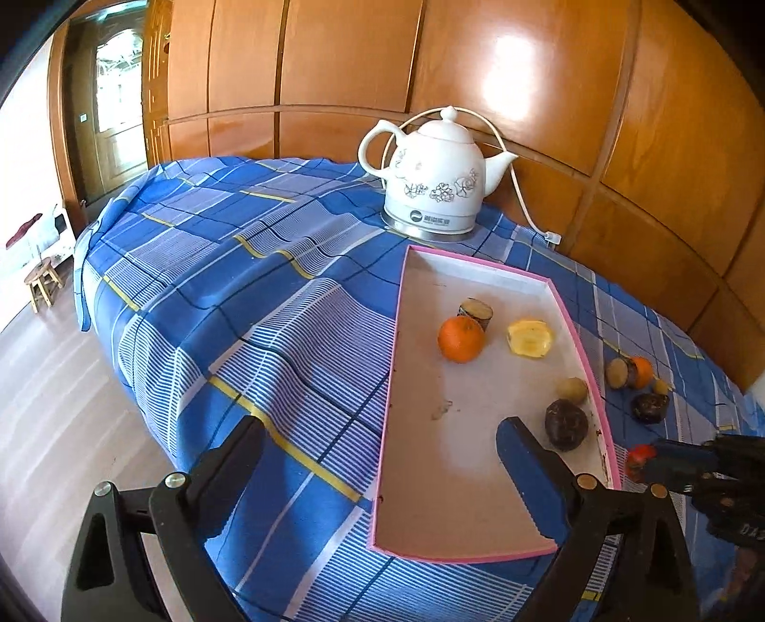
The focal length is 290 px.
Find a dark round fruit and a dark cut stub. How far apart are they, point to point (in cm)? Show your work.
Dark round fruit: at (565, 424), depth ≈ 18.8 cm
Dark cut stub: at (476, 312), depth ≈ 26.4 cm
Difference in the image plane ≈ 10.5 cm
Depth difference = 26.4 − 18.8 = 7.6 cm
Distance = √(difference in the image plane² + depth difference²) = √(10.5² + 7.6²) = 13.0 cm
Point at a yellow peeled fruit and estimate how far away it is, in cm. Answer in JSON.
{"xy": [530, 338], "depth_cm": 26.0}
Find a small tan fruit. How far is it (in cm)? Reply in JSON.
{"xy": [572, 390], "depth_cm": 22.5}
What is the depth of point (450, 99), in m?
0.421
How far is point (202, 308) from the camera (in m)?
0.261
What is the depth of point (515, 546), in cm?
14.5
